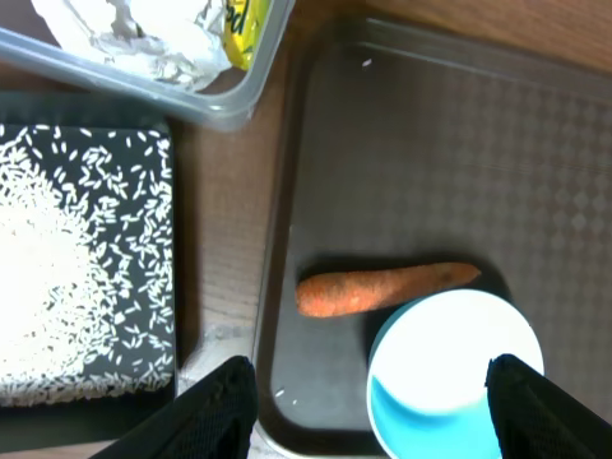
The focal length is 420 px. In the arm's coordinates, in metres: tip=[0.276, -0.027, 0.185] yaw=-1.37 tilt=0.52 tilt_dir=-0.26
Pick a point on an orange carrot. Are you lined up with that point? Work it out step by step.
Orange carrot: at (335, 293)
Going straight down, the gripper lands at: (299, 284)
Error right in the image ≈ 0.022 m
Error up in the image ≈ -0.006 m
Image right, in the arm's axes = (cos(yaw), sin(yaw)) = (cos(-1.37), sin(-1.37)) = (0.199, -0.980)
Image up, in the arm's axes = (-sin(yaw), cos(yaw)) = (0.980, 0.199)
Move = error right · image right + error up · image up = 0.022 · (0.199, -0.980) + (-0.006) · (0.980, 0.199) = (-0.002, -0.023) m
Target = tip + move = (0.276, -0.027) + (-0.002, -0.023) = (0.274, -0.050) m
Distance to move = √((-0.002)² + (-0.023)²) = 0.023 m
Lined up (within 0.02 m)? 0.023 ≥ 0.02, so no
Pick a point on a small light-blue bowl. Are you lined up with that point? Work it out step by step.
Small light-blue bowl: at (451, 330)
Going straight down, the gripper lands at: (299, 284)
Error right in the image ≈ 0.113 m
Error up in the image ≈ -0.039 m
Image right, in the arm's axes = (cos(yaw), sin(yaw)) = (cos(-1.37), sin(-1.37)) = (0.199, -0.980)
Image up, in the arm's axes = (-sin(yaw), cos(yaw)) = (0.980, 0.199)
Move = error right · image right + error up · image up = 0.113 · (0.199, -0.980) + (-0.039) · (0.980, 0.199) = (-0.016, -0.119) m
Target = tip + move = (0.276, -0.027) + (-0.016, -0.119) = (0.260, -0.146) m
Distance to move = √((-0.016)² + (-0.119)²) = 0.120 m
Lined up (within 0.02 m)? 0.120 ≥ 0.02, so no
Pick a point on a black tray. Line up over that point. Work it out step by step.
Black tray: at (474, 152)
Going straight down, the gripper lands at: (299, 284)
Error right in the image ≈ 0.131 m
Error up in the image ≈ 0.094 m
Image right, in the arm's axes = (cos(yaw), sin(yaw)) = (cos(-1.37), sin(-1.37)) = (0.199, -0.980)
Image up, in the arm's axes = (-sin(yaw), cos(yaw)) = (0.980, 0.199)
Move = error right · image right + error up · image up = 0.131 · (0.199, -0.980) + 0.094 · (0.980, 0.199) = (0.118, -0.110) m
Target = tip + move = (0.276, -0.027) + (0.118, -0.110) = (0.394, -0.137) m
Distance to move = √(0.118² + (-0.110)²) = 0.161 m
Lined up to begin with (within 0.02 m)? 0.161 ≥ 0.02, so no
